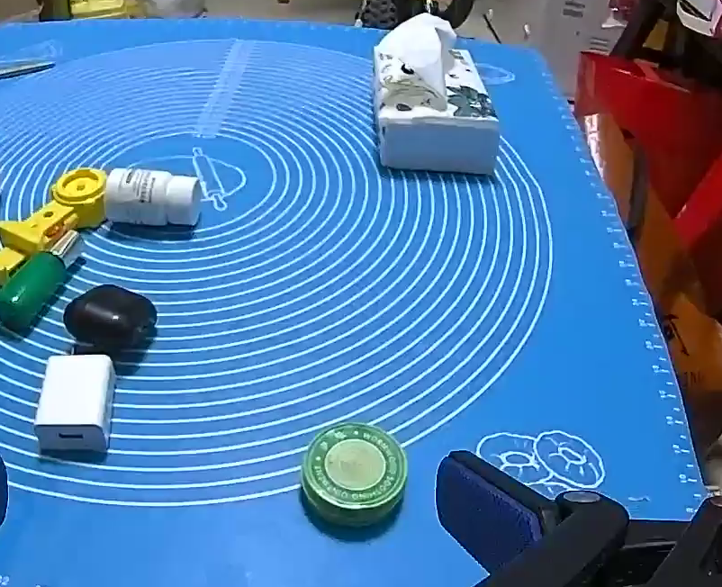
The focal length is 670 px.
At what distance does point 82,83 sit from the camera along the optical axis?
0.612m

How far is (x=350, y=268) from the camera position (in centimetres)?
43.8

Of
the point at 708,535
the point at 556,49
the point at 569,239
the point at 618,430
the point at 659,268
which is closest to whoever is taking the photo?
the point at 708,535

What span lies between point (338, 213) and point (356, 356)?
133 mm

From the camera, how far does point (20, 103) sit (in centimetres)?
57.6

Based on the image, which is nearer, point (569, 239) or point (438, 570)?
point (438, 570)

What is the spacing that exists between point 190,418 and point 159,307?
0.087m

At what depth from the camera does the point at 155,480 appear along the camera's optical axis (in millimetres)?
309

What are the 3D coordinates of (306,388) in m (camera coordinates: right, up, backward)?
(-0.029, -0.051, -0.363)

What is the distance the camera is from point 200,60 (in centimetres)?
65.5

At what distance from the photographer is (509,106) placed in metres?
0.630

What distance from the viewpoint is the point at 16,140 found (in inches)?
20.68

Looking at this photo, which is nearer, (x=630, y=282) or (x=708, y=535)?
(x=708, y=535)

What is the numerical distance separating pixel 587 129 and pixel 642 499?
1.981ft

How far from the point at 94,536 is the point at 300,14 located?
6.258ft

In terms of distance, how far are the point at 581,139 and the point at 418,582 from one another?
1.483 ft

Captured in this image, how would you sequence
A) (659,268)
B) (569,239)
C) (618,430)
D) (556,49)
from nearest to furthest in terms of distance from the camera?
(618,430)
(569,239)
(659,268)
(556,49)

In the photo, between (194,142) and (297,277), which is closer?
(297,277)

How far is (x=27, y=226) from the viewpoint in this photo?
41.1 cm

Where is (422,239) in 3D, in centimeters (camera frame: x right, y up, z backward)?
(4.3, 3.7, -46.5)

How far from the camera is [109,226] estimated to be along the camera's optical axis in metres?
0.450

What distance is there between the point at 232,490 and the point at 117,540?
6.1 cm

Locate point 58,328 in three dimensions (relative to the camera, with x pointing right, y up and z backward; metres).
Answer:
(-0.180, -0.021, -0.376)
